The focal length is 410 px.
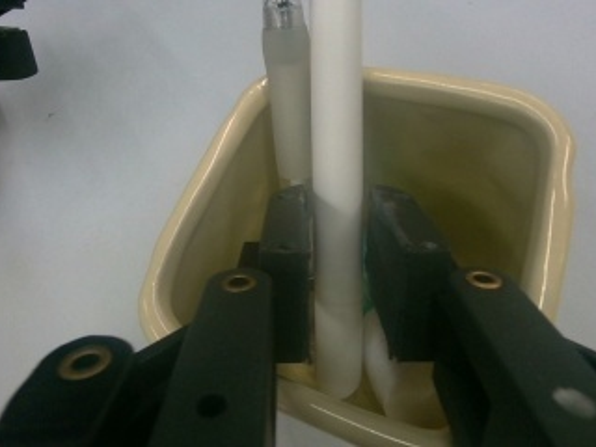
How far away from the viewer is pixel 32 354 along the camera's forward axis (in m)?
0.211

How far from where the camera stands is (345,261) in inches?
3.89

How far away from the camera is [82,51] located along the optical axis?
30.8cm

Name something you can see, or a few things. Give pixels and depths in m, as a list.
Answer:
- white stick [338, 112]: 0.094 m
- cup [557, 176]: 0.080 m

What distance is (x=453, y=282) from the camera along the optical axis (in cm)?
7.2

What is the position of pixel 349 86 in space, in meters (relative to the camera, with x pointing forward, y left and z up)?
(0.094, -0.012, 0.032)

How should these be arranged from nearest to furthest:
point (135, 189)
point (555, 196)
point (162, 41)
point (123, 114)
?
1. point (555, 196)
2. point (135, 189)
3. point (123, 114)
4. point (162, 41)

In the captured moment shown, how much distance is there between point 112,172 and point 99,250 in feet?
0.171

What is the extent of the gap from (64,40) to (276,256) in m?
0.335

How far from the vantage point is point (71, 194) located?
0.251m

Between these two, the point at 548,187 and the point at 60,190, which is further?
the point at 60,190

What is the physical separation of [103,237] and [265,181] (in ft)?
0.508

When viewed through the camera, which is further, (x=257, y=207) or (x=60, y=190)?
(x=60, y=190)

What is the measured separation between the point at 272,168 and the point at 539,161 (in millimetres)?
67

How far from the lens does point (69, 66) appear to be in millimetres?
304

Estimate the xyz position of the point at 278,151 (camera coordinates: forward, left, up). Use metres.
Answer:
(0.108, 0.005, 0.019)

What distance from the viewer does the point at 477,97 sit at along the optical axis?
0.093 m

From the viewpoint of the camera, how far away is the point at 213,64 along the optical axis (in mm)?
273
